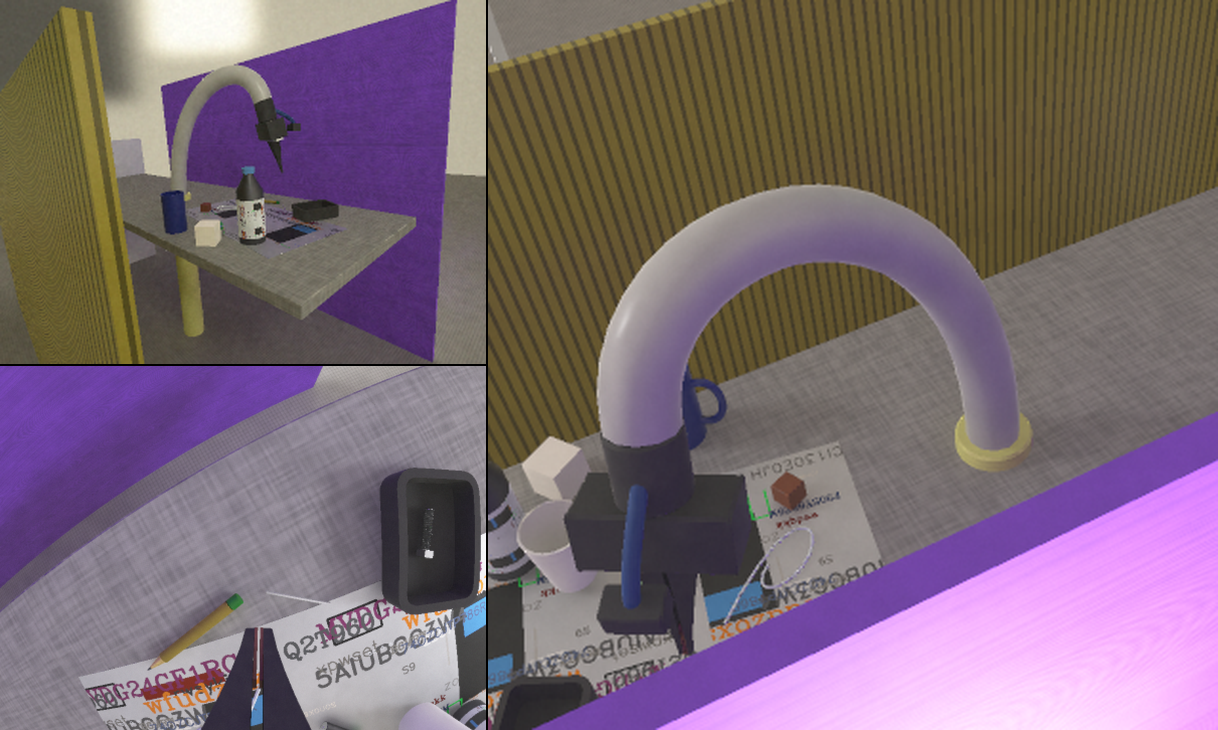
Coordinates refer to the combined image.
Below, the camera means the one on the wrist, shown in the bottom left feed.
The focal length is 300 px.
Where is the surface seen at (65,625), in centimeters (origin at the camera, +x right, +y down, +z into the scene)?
(-17.9, 7.7, 26.2)

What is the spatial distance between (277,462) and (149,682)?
0.770ft

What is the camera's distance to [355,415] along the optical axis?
0.241 meters

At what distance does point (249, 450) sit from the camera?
0.806ft

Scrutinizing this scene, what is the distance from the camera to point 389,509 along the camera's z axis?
0.226 meters

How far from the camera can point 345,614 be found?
25.3 cm

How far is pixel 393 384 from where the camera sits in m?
0.236

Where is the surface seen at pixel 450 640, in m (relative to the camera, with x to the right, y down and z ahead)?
(0.215, 0.097, 0.253)

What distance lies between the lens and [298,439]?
0.244 metres

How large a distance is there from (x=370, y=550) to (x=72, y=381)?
40.6 cm

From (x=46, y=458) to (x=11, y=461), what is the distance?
2.96 inches

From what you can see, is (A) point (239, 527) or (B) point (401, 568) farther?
(A) point (239, 527)

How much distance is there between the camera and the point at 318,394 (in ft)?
2.706

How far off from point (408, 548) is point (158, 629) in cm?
23.8

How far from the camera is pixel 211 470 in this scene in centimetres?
24.8

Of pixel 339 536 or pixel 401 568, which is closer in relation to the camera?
pixel 401 568
